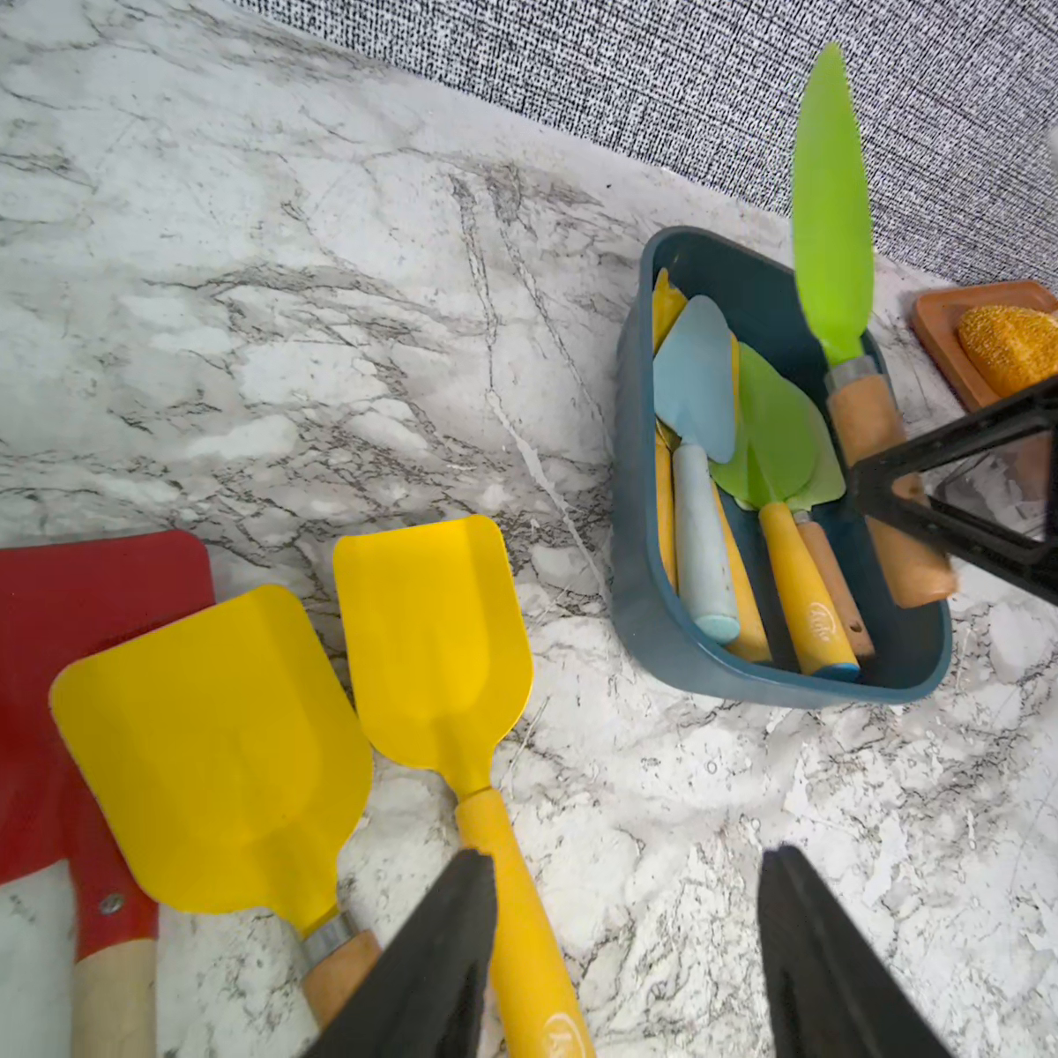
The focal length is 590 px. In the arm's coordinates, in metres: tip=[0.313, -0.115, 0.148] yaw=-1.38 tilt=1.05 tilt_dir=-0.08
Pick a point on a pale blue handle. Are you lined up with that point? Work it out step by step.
Pale blue handle: pixel (702, 553)
Where the gripper would land if lowered straight down: (445, 885)
Gap right in the image ≈ 0.085 m
Gap up in the image ≈ 0.119 m
Image right, in the arm's axes = (cos(yaw), sin(yaw)) = (cos(-1.38), sin(-1.38)) = (0.190, -0.982)
Image up, in the arm's axes = (-sin(yaw), cos(yaw)) = (0.982, 0.190)
Move = gap right * image right + gap up * image up = 0.085 * (0.190, -0.982) + 0.119 * (0.982, 0.190) = (0.133, -0.061) m
New position = tip + move = (0.313, -0.115) + (0.133, -0.061) = (0.446, -0.176) m
Distance to move = sqrt(0.133^2 + (-0.061)^2) = 0.146 m
Lined up (within 0.02 m)? 0.146 >= 0.02, so no
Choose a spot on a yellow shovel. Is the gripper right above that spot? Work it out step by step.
Yellow shovel: pixel (208, 725)
Where the gripper would land if lowered straight down: (445, 885)
Gap right in the image ≈ -0.081 m
Gap up in the image ≈ 0.040 m
Image right, in the arm's axes = (cos(yaw), sin(yaw)) = (cos(-1.38), sin(-1.38)) = (0.190, -0.982)
Image up, in the arm's axes = (-sin(yaw), cos(yaw)) = (0.982, 0.190)
Move = gap right * image right + gap up * image up = -0.081 * (0.190, -0.982) + 0.040 * (0.982, 0.190) = (0.024, 0.087) m
New position = tip + move = (0.313, -0.115) + (0.024, 0.087) = (0.337, -0.028) m
Distance to move = sqrt(0.024^2 + 0.087^2) = 0.090 m
Lined up (within 0.02 m)? 0.090 >= 0.02, so no
